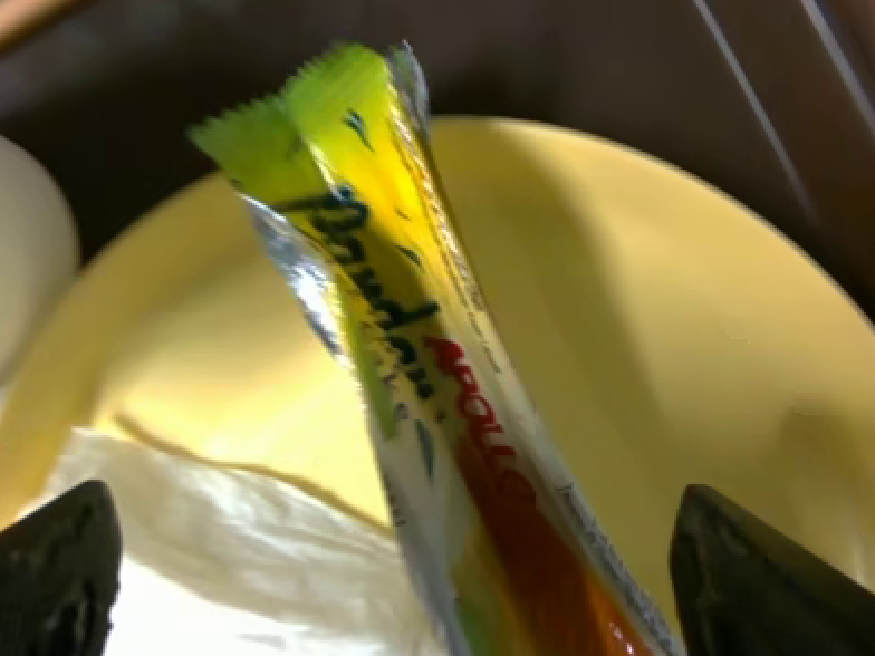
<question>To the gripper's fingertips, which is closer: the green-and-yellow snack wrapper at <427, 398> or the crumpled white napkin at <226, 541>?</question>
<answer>green-and-yellow snack wrapper</answer>
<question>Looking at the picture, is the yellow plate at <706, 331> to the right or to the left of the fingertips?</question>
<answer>right</answer>
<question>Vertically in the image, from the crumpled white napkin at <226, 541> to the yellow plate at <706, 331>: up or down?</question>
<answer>up</answer>
